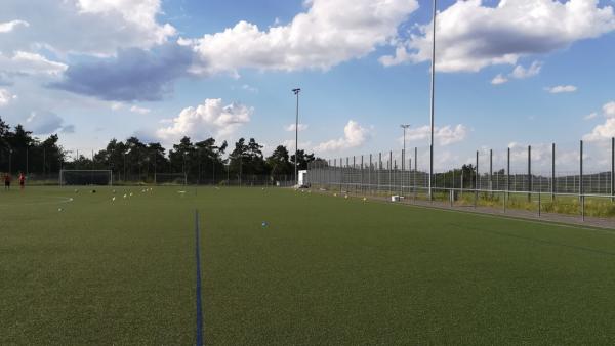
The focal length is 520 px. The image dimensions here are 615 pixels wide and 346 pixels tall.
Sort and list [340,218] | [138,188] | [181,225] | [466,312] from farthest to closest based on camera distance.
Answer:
[138,188]
[340,218]
[181,225]
[466,312]

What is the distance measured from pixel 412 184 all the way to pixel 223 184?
158ft

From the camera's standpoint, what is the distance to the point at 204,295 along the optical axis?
5992 mm

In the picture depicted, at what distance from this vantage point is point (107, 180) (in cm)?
7019

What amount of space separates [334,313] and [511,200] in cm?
2062

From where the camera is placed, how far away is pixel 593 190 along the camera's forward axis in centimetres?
2102

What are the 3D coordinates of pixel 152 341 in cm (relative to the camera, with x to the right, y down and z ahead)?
(-131, 142, 436)

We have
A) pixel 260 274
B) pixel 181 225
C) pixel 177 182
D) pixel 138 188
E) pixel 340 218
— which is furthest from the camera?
pixel 177 182

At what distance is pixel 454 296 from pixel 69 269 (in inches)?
215

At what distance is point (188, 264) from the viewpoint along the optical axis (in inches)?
316

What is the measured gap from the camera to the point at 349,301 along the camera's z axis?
5.70 meters

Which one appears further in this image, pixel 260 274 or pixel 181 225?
pixel 181 225

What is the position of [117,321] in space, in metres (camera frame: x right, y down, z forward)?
(-1.81, 1.42, 4.93)

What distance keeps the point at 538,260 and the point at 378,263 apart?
2757mm

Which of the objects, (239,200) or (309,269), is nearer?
(309,269)

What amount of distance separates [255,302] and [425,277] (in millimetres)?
2555

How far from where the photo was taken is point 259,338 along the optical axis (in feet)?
14.6

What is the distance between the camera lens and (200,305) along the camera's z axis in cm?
553

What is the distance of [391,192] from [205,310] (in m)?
29.2

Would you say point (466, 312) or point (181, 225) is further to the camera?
point (181, 225)

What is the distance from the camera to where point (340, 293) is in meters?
6.09

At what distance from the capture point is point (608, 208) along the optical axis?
58.6ft

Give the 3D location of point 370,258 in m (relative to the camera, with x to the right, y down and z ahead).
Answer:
(1.06, 1.43, 8.66)
